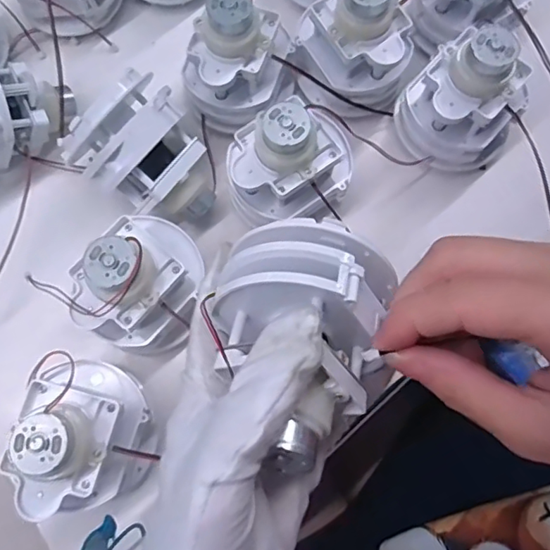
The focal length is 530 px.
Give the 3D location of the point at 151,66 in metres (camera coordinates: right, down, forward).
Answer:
(-0.084, -0.142, 0.350)

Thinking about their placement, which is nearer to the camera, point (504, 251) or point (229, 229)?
point (504, 251)

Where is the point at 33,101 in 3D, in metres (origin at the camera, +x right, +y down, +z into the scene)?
(-0.141, -0.101, 0.300)

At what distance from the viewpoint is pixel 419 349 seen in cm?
18.4

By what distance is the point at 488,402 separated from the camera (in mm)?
178

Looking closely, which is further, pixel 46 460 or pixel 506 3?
pixel 506 3

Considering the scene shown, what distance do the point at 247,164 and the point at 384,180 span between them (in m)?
0.109

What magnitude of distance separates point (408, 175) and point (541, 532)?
0.705 feet

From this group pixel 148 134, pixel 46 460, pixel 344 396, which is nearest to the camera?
pixel 344 396

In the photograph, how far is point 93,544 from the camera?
0.251 meters

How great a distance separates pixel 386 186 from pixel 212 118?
0.119 meters

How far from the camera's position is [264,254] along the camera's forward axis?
19.4cm

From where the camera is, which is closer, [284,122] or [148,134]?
[284,122]

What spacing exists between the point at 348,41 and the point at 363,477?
1.221ft

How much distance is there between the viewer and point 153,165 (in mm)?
304

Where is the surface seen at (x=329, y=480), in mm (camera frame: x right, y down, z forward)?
(48, 183, 486)

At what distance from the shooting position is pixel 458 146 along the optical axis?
30.3 centimetres

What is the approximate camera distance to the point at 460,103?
28.0 centimetres

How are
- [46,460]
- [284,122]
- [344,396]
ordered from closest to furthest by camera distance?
[344,396]
[46,460]
[284,122]

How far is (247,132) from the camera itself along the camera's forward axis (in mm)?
278

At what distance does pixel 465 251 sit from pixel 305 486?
0.366ft

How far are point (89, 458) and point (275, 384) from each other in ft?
0.388

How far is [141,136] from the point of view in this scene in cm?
27.7
